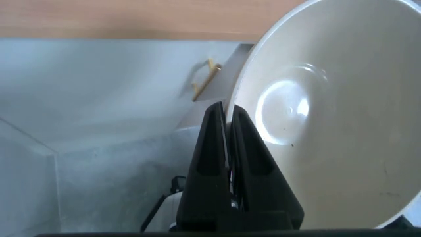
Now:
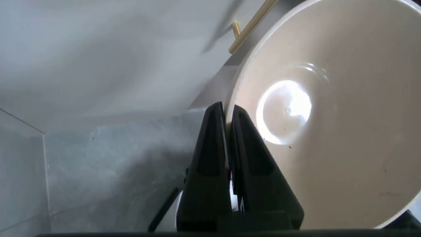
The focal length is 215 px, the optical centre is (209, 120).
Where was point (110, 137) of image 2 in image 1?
[110, 154]
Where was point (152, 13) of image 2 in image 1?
[139, 85]
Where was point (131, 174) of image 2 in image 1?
[127, 185]
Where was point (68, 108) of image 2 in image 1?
[79, 135]
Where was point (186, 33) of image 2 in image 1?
[162, 90]
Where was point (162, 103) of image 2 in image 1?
[151, 128]
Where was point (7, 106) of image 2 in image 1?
[38, 137]
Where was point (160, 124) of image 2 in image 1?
[152, 142]
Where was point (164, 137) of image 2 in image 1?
[155, 153]
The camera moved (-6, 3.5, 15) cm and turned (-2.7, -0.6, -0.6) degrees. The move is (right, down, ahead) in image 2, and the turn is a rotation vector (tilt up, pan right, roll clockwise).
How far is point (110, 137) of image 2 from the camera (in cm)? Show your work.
Match in image 1: (110, 154)
Lens distortion: small
Without the rotation = (110, 154) rotated by (2.7, 0.6, 0.6) degrees = (113, 143)
Parallax in y = 143 - 137 = 6 px, too small to triangulate
Estimated depth ~ 72.1 cm
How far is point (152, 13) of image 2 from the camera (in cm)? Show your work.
Match in image 1: (139, 85)
Lens distortion: small
Without the rotation = (139, 85) rotated by (2.7, 0.6, 0.6) degrees = (141, 74)
Parallax in y = 74 - 13 = 61 px
Pixels from centre = 74 - 120 = -46 px
Depth = (focal length * move down - pixels from centre * move ahead) / parallax = (215 * 3.5 - (-46) * 15) / 61 = (752.5 - (-690)) / 61 = 1442.5 / 61 = 23.6 cm
